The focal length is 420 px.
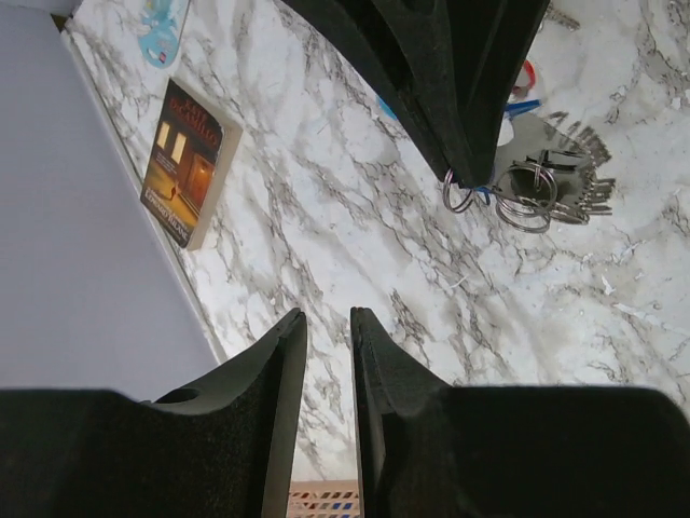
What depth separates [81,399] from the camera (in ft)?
0.109

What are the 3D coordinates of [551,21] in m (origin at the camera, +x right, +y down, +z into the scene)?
(0.166, -0.199, 0.342)

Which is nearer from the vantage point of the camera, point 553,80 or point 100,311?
point 553,80

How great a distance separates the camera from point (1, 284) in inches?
19.80

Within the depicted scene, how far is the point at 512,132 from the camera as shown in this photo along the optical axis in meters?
0.377

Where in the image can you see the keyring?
(539, 194)

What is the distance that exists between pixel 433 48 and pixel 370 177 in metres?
0.357

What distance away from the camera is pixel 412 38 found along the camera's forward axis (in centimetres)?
10.5

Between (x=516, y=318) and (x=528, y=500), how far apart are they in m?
0.425

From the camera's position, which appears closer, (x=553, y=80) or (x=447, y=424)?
(x=447, y=424)

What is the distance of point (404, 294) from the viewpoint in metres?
0.477

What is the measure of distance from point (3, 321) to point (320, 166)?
16.33 inches

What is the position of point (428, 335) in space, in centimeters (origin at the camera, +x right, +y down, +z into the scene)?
(9.0, 7.9, 47.6)

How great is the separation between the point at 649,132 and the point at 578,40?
0.092m

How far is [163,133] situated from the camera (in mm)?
581

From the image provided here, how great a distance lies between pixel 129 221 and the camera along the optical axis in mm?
656

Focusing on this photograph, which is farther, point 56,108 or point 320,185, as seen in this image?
point 56,108

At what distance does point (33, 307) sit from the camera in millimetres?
521
